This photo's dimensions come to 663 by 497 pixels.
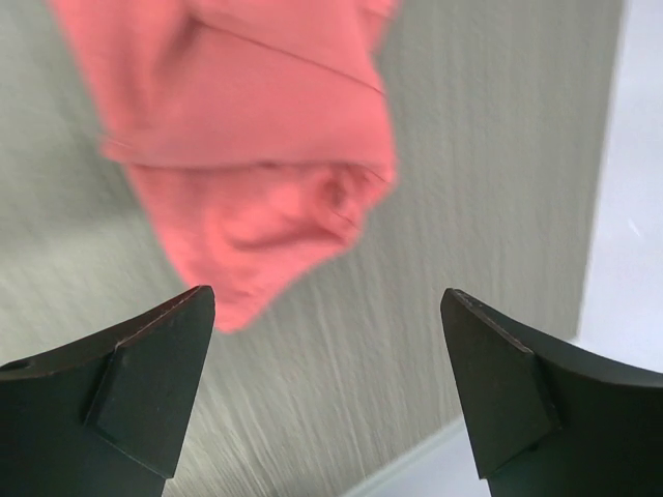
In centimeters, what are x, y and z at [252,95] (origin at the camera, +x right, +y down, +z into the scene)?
(-3.8, -7.2, 19.0)

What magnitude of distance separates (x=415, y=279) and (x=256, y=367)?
143 mm

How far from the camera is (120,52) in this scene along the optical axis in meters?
0.178

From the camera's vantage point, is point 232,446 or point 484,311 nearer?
point 484,311

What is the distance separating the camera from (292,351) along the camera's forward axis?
298 millimetres

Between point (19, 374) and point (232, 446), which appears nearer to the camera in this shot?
point (19, 374)

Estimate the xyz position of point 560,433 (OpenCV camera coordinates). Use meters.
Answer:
(0.041, 0.034, 0.073)

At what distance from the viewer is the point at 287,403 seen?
0.313 m

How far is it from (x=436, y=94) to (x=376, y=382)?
0.782ft

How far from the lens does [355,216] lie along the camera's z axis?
25.0cm

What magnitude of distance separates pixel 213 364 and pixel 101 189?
13.2cm

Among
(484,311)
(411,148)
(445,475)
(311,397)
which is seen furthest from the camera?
(445,475)

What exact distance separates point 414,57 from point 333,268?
0.150 m

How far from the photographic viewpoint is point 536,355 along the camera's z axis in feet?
0.278

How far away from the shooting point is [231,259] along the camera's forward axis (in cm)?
22.7

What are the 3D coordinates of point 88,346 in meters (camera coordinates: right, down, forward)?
(-0.054, 0.022, 0.088)

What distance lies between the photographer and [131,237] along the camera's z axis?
21.7 cm

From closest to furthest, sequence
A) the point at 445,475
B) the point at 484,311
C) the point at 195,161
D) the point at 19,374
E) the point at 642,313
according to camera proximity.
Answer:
the point at 19,374
the point at 484,311
the point at 195,161
the point at 642,313
the point at 445,475

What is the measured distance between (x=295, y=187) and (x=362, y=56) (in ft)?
0.263

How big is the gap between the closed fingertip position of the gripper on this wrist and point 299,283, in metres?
0.132

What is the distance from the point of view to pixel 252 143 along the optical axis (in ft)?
0.641

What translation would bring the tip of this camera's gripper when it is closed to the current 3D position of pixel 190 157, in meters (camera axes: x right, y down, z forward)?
(-0.063, -0.059, 0.036)

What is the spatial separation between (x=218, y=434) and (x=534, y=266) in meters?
0.329

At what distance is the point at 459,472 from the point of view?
19.38 inches

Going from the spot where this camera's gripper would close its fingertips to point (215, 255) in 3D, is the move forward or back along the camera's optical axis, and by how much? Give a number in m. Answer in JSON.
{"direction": "forward", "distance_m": 0.074}

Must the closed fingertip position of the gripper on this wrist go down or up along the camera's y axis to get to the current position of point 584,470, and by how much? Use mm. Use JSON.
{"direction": "down", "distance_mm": 20}

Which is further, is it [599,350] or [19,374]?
[599,350]
